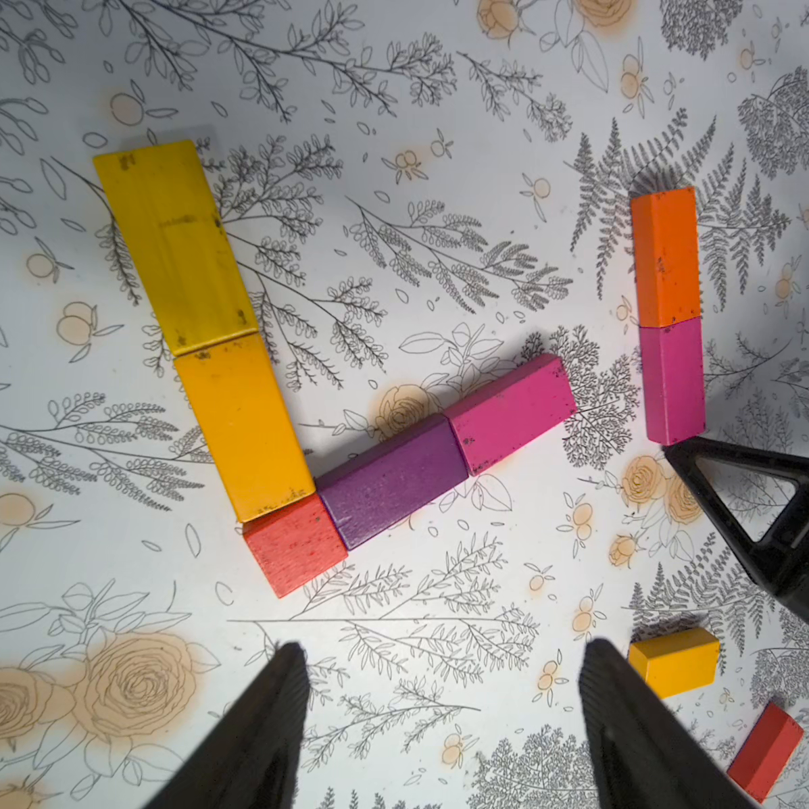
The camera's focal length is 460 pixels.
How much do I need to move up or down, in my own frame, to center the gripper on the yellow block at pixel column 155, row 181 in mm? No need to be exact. 82 mm up
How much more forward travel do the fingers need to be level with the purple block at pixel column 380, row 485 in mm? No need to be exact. 90 mm
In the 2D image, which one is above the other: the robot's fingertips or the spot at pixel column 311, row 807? the robot's fingertips
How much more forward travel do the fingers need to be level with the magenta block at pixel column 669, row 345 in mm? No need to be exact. 158 mm
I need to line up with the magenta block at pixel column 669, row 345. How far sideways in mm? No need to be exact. 118 mm to the right
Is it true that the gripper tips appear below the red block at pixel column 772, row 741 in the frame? no
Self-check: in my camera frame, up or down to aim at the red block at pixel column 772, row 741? down
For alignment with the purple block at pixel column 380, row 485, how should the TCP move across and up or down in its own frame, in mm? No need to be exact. 24 mm to the left; 24 mm down
